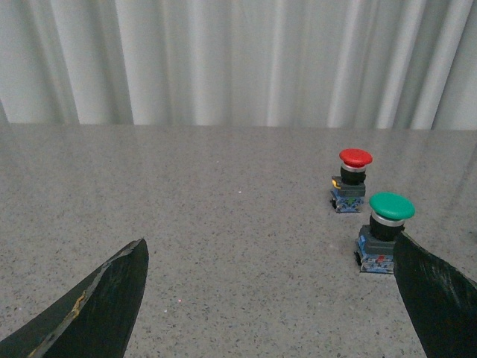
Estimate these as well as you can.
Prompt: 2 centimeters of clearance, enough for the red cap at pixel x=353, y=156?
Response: no

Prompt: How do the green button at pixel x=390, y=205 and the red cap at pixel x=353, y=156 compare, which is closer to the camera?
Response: the green button

